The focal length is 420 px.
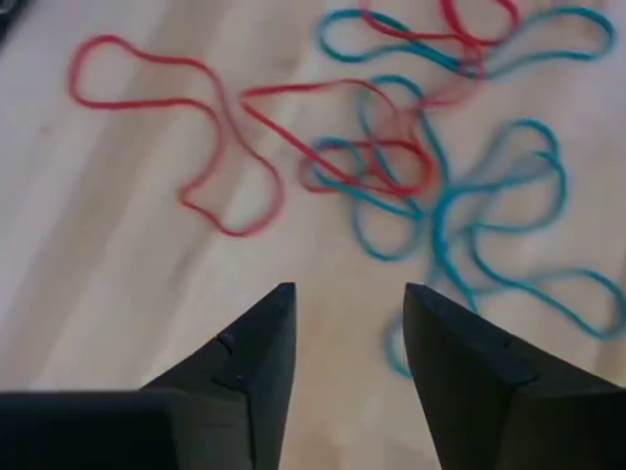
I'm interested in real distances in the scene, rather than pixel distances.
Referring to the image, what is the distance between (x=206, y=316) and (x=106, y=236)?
59 millimetres

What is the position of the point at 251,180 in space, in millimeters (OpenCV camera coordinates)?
(-29, -25, 199)

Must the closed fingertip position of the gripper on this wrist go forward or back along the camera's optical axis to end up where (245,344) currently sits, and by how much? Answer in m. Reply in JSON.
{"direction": "back", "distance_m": 0.038}

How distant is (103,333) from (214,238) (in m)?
0.06

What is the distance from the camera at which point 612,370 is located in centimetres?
18.4

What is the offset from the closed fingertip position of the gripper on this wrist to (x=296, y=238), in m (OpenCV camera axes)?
(-0.019, -0.016, 0.085)

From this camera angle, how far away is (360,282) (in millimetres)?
191

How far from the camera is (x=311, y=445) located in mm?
179

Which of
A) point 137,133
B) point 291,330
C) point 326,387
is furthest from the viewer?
point 137,133

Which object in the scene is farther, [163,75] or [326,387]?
[163,75]

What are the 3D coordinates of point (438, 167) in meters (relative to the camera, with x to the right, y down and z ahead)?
(0.059, -0.032, 0.200)

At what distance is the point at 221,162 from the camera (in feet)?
0.66

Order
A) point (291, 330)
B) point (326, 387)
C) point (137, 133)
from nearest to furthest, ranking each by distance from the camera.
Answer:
1. point (291, 330)
2. point (326, 387)
3. point (137, 133)

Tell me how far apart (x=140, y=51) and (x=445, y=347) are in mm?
205

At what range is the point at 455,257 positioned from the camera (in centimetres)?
19.2

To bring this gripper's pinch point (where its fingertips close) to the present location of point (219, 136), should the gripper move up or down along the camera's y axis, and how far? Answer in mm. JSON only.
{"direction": "up", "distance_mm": 65}

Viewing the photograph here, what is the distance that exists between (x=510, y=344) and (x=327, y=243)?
0.12 metres

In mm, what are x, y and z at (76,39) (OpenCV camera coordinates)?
(-119, -98, 212)

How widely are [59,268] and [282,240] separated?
0.10m

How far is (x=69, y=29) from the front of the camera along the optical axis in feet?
0.70

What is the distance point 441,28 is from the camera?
0.21 metres

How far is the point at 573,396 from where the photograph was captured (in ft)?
0.17

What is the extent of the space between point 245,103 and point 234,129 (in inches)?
0.57

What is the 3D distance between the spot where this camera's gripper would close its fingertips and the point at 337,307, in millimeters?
81

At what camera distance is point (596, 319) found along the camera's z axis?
188 mm

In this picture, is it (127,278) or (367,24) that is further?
(367,24)

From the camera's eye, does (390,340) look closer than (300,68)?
Yes
